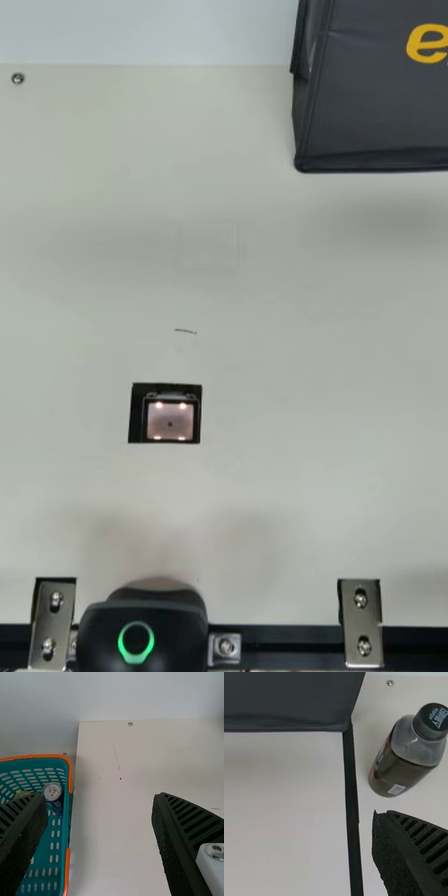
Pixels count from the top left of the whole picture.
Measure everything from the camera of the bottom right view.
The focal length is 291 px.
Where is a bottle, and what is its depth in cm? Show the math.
Position in the image: (412, 752)
Edge pixels: (388, 736), (438, 765)
Size in pixels = √((438 − 388)² + (765 − 736)²) = 58 px
True size ≈ 6.8 cm
Distance = focal length × true size ÷ size in pixels = 291 × 6.8 ÷ 58 = 34.1 cm
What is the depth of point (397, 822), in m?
0.105
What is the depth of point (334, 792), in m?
0.453
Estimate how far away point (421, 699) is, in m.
0.527
